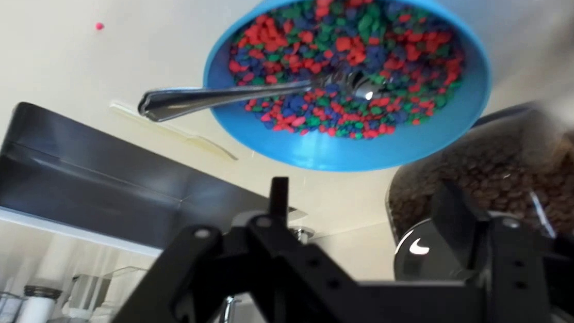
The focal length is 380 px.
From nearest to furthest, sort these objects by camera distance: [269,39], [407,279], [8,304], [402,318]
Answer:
1. [402,318]
2. [269,39]
3. [407,279]
4. [8,304]

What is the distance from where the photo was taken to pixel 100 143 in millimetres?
474

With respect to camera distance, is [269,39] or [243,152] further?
[243,152]

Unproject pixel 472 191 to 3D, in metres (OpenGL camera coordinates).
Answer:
(0.145, -0.023, -0.293)

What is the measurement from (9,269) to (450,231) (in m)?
1.752

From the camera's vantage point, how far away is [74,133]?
1.497ft

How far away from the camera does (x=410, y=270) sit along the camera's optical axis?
33.0 centimetres

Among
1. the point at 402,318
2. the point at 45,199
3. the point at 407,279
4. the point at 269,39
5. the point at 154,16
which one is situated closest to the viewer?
the point at 402,318

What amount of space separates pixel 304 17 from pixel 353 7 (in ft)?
0.087

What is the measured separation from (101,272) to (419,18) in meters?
1.476

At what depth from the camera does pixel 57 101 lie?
0.392 meters

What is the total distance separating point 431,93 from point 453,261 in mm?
139

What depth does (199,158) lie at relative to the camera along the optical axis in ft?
1.565

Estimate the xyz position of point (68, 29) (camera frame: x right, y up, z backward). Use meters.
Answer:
(-0.171, 0.104, -0.300)

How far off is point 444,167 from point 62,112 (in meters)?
0.392

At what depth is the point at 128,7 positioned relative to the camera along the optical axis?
0.903 feet

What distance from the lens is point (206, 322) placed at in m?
0.110

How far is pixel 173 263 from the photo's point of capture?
0.101 m

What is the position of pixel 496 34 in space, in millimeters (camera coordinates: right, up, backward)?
(147, 89, -264)

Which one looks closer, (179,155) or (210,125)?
(210,125)

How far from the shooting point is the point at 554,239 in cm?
12.0

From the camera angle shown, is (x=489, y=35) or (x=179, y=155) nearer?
(x=489, y=35)

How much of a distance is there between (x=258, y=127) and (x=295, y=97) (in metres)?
0.038
